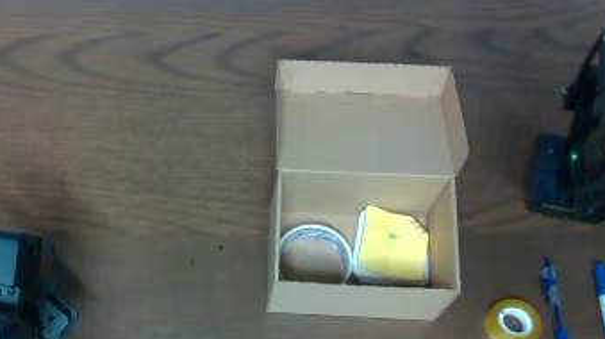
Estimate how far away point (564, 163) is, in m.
0.714
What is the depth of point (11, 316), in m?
0.651
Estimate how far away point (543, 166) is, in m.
0.735
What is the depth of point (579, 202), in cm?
72.1
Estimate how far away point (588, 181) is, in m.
0.679
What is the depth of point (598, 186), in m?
0.675
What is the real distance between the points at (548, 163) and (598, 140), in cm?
12.5
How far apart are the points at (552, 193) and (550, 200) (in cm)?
0.7
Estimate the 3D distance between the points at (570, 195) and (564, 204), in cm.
1.0
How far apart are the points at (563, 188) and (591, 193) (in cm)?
3.4
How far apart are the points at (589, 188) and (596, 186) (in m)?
0.009
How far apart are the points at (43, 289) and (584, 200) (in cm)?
52.3
